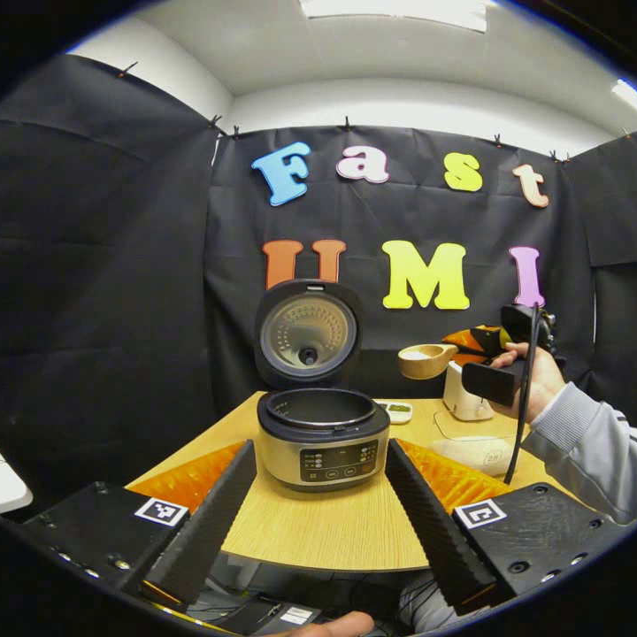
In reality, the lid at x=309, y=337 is 21cm wide.
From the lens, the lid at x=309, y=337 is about 58cm away.
